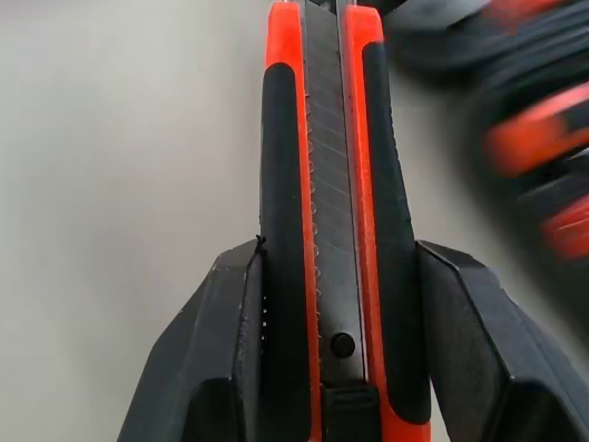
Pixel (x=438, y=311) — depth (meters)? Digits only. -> 0.077
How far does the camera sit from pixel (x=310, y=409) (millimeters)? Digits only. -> 76
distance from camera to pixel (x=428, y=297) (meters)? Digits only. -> 0.082
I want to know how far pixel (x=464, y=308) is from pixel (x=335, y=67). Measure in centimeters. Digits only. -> 6.5
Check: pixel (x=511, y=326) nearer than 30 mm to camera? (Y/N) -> N.
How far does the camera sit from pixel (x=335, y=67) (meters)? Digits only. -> 0.105
